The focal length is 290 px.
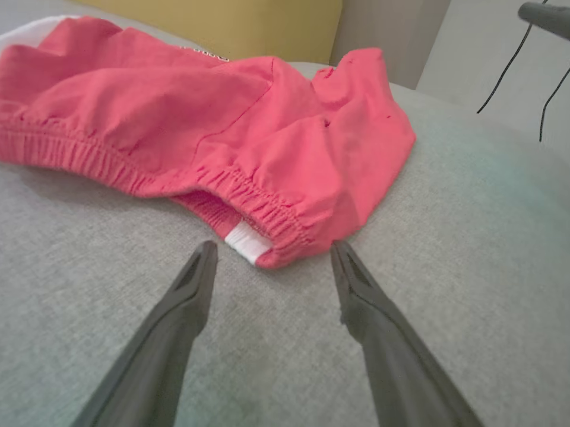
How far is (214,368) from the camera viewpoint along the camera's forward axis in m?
0.091

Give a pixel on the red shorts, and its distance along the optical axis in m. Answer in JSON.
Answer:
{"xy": [177, 112], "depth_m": 0.158}

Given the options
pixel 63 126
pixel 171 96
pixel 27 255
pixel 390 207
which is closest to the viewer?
pixel 27 255

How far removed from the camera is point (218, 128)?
0.575ft

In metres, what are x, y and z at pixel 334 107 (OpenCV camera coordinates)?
(0.044, -0.095, 0.266)

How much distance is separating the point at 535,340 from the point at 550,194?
0.194 m

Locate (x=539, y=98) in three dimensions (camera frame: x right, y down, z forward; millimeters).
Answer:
(695, -316, 806)

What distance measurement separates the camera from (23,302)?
9.3 cm

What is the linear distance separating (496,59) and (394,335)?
1051 millimetres

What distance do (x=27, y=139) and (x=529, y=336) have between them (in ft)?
0.820

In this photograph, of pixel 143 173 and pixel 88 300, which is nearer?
pixel 88 300

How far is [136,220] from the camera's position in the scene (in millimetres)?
132

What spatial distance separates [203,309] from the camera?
83 millimetres

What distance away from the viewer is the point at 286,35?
2.066 ft

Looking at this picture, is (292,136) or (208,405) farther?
(292,136)

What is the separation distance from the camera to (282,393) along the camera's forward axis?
0.294 feet

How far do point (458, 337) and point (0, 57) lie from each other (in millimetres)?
266

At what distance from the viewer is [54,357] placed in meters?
0.083
